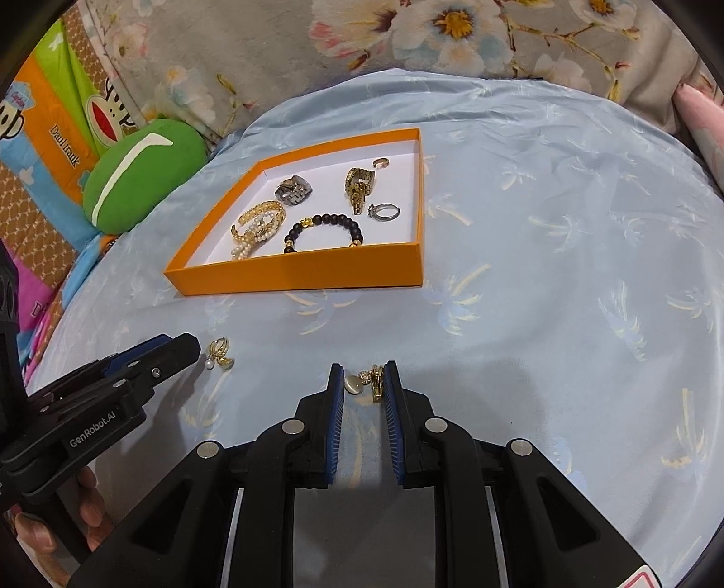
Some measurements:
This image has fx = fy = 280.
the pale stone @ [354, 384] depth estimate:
12.9 cm.
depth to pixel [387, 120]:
36.6 cm.
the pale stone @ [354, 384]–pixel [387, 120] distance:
40.2 cm.
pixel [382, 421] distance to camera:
11.4 cm.
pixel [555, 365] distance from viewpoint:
10.6 cm.
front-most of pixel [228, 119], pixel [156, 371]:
Pixel [156, 371].
